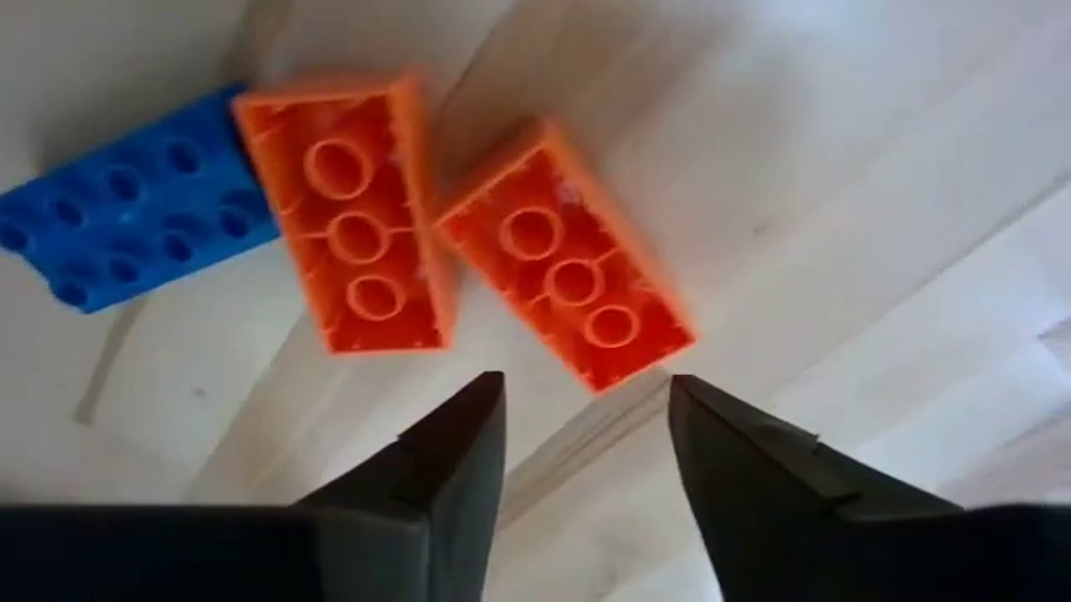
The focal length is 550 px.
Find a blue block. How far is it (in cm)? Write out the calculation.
Pixel: (138, 203)
Edge pixels: (112, 142), (170, 281)
Size in pixels = sqrt((170 - 112)^2 + (281 - 142)^2) = 151 px
Physical size ≈ 3.2 cm
Distance from the camera = focal length * physical size / size in pixels = 550 * 3.2 / 151 = 11.7 cm
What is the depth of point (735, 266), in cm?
14.8
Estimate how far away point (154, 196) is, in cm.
11.5
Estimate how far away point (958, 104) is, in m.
0.124
